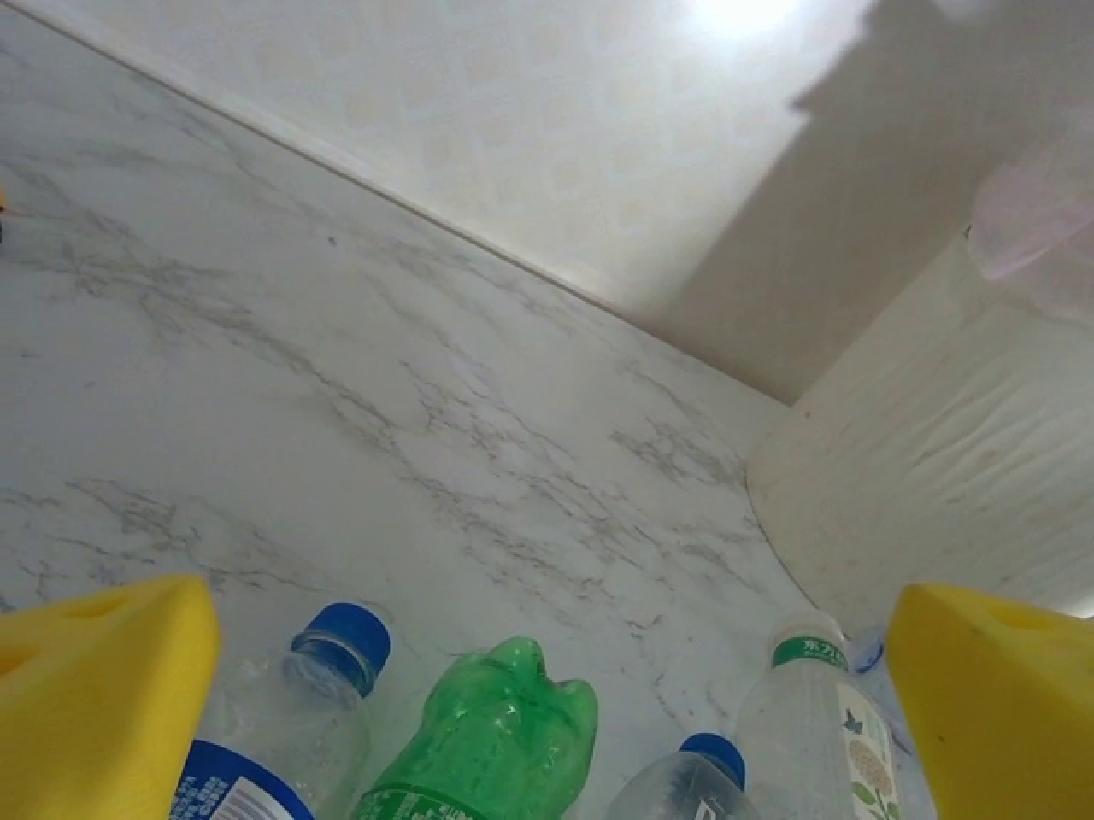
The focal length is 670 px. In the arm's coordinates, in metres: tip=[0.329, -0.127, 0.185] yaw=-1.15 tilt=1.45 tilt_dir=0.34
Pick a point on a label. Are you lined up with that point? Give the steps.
Label: pixel (223, 786)
Spot straight below the gripper: below the picture
Gap right in the picture ≈ -0.020 m
Gap up in the picture ≈ 0.011 m
Picture right, in the arm's axes = (cos(yaw), sin(yaw)) = (cos(-1.15), sin(-1.15)) = (0.408, -0.913)
Picture up, in the arm's axes = (-sin(yaw), cos(yaw)) = (0.913, 0.408)
Move = gap right * picture right + gap up * picture up = -0.020 * (0.408, -0.913) + 0.011 * (0.913, 0.408) = (0.002, 0.023) m
Target = tip + move = (0.329, -0.127) + (0.002, 0.023) = (0.331, -0.104) m
Length of the move = sqrt(0.002^2 + 0.023^2) = 0.023 m
Lined up (within 0.02 m)? 0.023 >= 0.02, so no
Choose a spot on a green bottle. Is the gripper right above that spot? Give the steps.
Green bottle: pixel (499, 750)
Spot straight below the gripper: below the picture
Gap right in the picture ≈ 0.057 m
Gap up in the picture ≈ 0.042 m
Picture right, in the arm's axes = (cos(yaw), sin(yaw)) = (cos(-1.15), sin(-1.15)) = (0.408, -0.913)
Picture up, in the arm's axes = (-sin(yaw), cos(yaw)) = (0.913, 0.408)
Move = gap right * picture right + gap up * picture up = 0.057 * (0.408, -0.913) + 0.042 * (0.913, 0.408) = (0.062, -0.035) m
Target = tip + move = (0.329, -0.127) + (0.062, -0.035) = (0.391, -0.162) m
Length of the move = sqrt(0.062^2 + (-0.035)^2) = 0.071 m
Lined up (within 0.02 m)? 0.071 >= 0.02, so no
